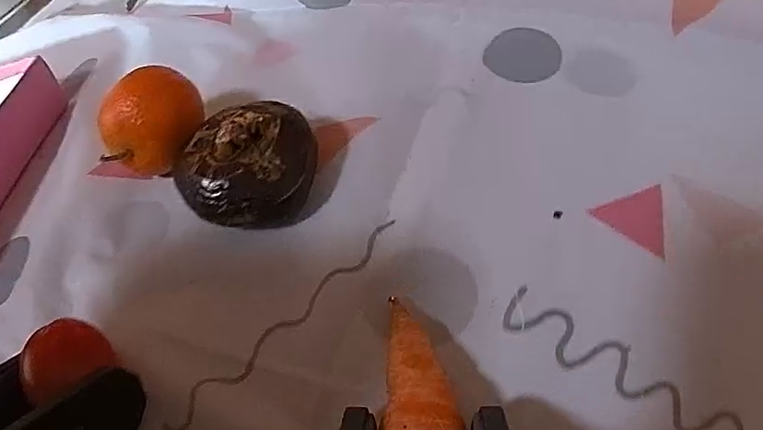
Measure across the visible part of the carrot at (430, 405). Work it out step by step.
Real size ≈ 1.5 cm
Endpoints: (383, 405), (457, 405)
Size in pixels = 457 - 383 = 74 px
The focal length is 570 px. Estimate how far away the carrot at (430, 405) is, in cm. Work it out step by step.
Distance = focal length * real size / size in pixels = 570 * 1.5 / 74 = 11.6 cm
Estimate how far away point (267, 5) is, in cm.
24.1
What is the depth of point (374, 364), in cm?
13.8
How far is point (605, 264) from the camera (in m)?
0.149
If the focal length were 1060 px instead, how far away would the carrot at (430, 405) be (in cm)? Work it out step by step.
Distance = focal length * real size / size in pixels = 1060 * 1.5 / 74 = 21.5 cm
